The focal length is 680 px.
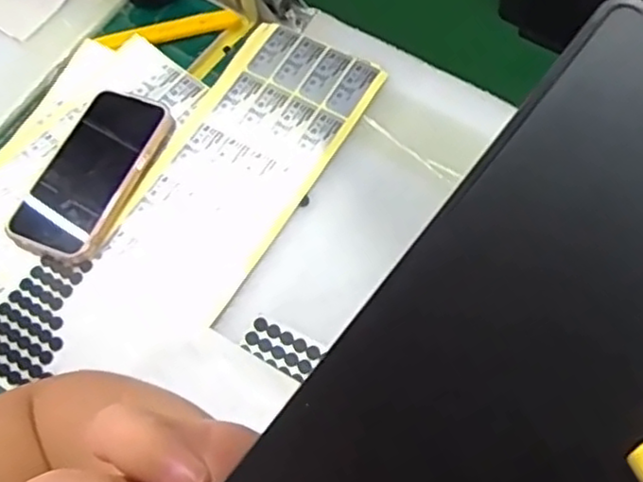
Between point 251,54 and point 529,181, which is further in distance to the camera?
point 251,54

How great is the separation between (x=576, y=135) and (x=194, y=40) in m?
0.547

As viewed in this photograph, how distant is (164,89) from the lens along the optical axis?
592 millimetres

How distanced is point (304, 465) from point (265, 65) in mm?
493

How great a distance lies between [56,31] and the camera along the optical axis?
624 millimetres

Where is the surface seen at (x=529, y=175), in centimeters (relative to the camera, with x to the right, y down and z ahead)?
(3.6, -1.1, 11.7)

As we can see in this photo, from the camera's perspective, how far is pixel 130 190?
21.37 inches

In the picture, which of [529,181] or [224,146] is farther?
[224,146]

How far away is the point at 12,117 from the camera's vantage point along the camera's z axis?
23.22 inches

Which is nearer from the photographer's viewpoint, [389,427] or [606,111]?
[606,111]

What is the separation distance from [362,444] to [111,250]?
1.432 feet

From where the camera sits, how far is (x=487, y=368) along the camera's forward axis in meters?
0.130

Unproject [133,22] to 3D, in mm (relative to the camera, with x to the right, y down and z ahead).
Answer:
(-171, -200, 631)

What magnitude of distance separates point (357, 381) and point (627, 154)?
6.4 cm

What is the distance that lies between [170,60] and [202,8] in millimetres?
69

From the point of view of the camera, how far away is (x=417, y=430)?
135 mm

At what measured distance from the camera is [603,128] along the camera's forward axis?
0.369ft

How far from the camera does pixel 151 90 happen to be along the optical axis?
0.591 meters

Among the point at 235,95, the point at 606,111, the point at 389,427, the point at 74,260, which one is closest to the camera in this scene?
the point at 606,111

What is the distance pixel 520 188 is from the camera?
117mm

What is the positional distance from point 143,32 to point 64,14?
0.263 ft

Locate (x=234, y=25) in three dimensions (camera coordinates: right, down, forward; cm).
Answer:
(-7.8, -19.2, 61.0)

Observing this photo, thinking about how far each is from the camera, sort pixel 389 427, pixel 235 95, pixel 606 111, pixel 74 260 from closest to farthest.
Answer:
1. pixel 606 111
2. pixel 389 427
3. pixel 74 260
4. pixel 235 95
